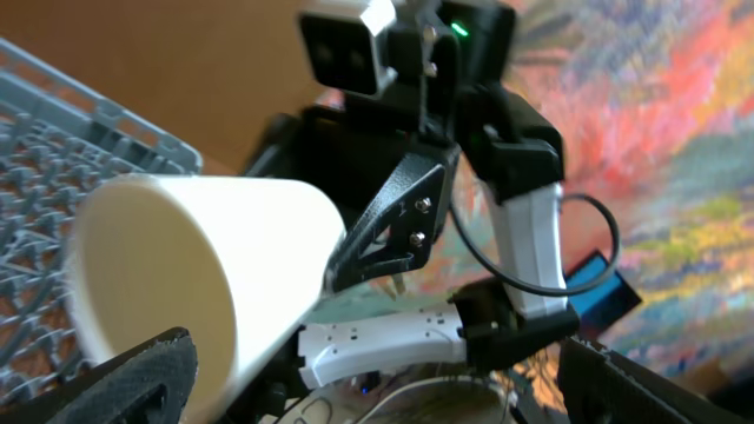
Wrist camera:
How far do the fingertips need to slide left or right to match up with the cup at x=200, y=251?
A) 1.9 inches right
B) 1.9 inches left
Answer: B
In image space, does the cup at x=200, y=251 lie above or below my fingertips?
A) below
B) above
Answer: B
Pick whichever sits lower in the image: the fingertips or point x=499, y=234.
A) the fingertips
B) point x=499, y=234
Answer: A
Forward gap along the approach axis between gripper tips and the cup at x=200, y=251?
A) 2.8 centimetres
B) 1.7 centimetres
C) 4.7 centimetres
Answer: B
